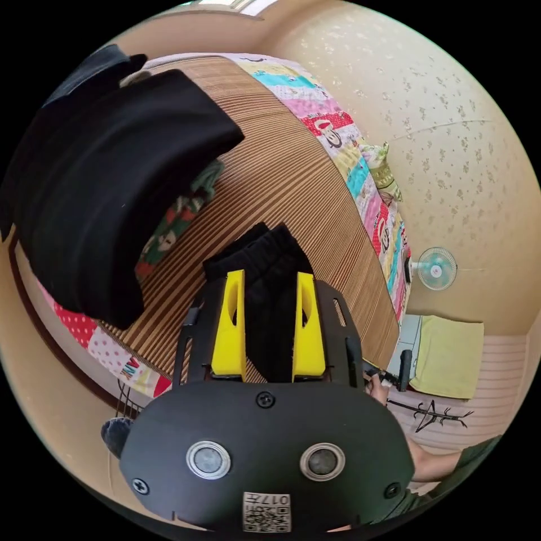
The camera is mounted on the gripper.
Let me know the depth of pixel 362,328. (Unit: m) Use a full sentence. The distance between the lens and pixel 362,328 is 0.646 m.
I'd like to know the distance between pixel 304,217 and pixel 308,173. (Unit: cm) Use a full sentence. The vector from pixel 304,217 to pixel 308,173 has a length of 17.4 cm.
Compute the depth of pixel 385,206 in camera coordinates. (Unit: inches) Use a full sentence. The estimated depth of pixel 385,206 from the camera is 36.0 in.
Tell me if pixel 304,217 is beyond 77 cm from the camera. Nope
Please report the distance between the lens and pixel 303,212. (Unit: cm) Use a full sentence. In this image, the depth of pixel 303,212 is roughly 43.8 cm.
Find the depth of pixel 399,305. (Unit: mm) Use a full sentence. Along the camera's viewing axis, pixel 399,305 is 1022 mm out.
